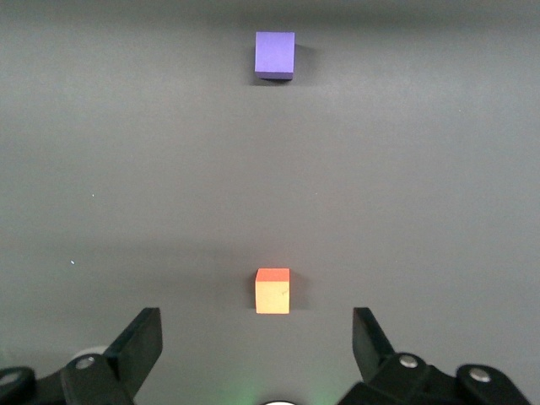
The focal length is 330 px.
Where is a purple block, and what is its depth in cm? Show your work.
Pixel: (274, 46)
Edge pixels: (256, 56), (294, 56)
Span in pixels = 294 - 256 = 38 px
Actual span ≈ 6.1 cm
Depth = focal length × actual span / span in pixels = 330 × 6.1 / 38 = 53.0 cm
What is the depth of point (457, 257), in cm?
61.7
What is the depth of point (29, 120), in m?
0.61
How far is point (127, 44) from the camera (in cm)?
58.0
